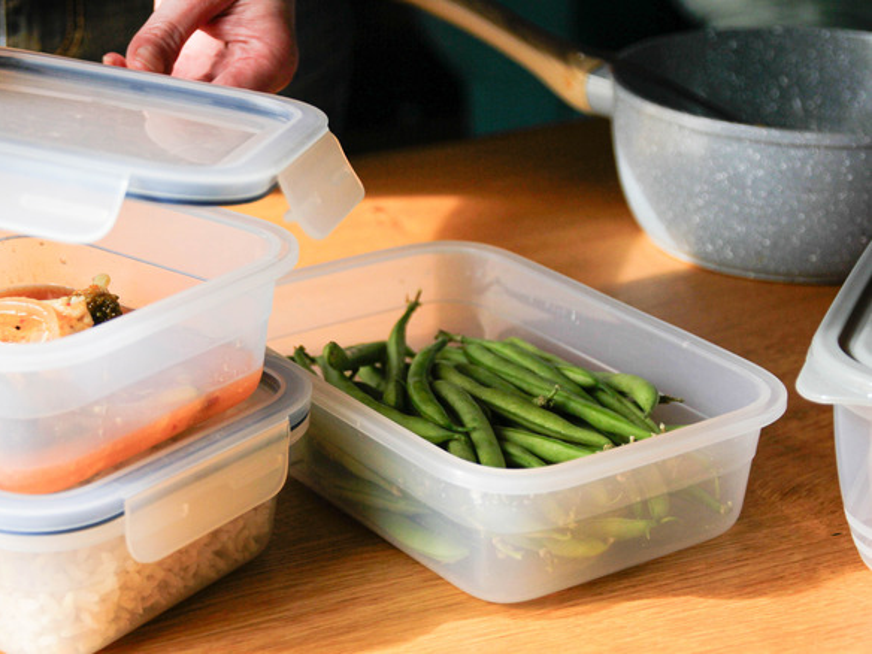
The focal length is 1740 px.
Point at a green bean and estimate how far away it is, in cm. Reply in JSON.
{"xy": [559, 396], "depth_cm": 62.6}
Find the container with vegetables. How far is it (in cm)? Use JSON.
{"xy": [512, 417], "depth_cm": 62.5}
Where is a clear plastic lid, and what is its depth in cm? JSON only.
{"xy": [66, 139], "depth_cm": 52.1}
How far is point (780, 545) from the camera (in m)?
0.598
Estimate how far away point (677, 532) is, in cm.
59.0
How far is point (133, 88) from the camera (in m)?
0.580
